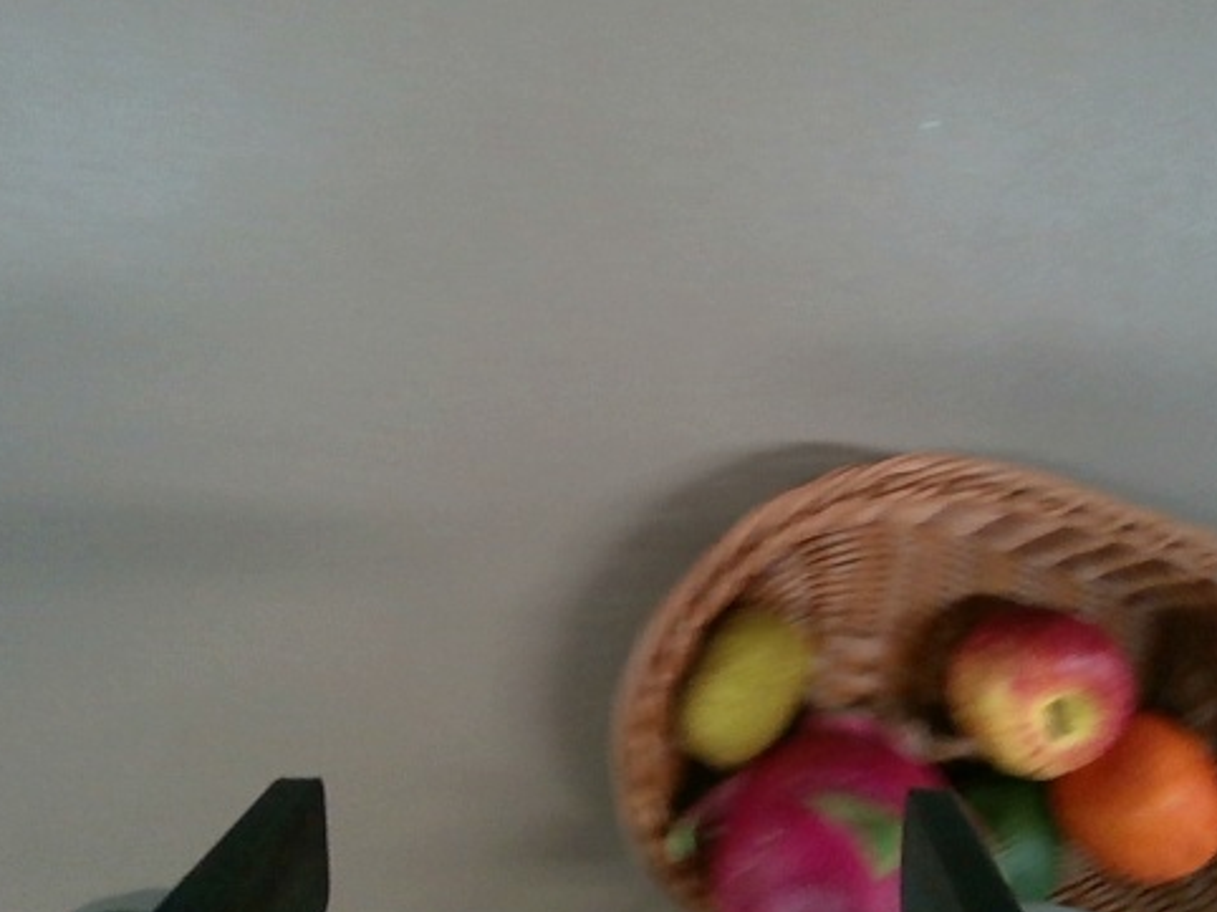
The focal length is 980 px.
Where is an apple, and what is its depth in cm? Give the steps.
Pixel: (1041, 688)
Endpoints: (975, 625), (1102, 752)
Size in pixels = √((1102 − 975)² + (752 − 625)²) = 180 px
True size ≈ 7.2 cm
Distance from the camera = focal length × true size / size in pixels = 980 × 7.2 / 180 = 39.2 cm
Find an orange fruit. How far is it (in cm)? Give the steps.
Pixel: (1142, 809)
Endpoints: (1088, 856), (1213, 757)
Size in pixels = √((1213 − 1088)² + (856 − 757)²) = 159 px
True size ≈ 6.8 cm
Distance from the camera = focal length × true size / size in pixels = 980 × 6.8 / 159 = 41.9 cm
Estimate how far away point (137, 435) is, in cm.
40.9
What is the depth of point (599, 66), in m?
0.39
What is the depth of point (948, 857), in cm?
12.8
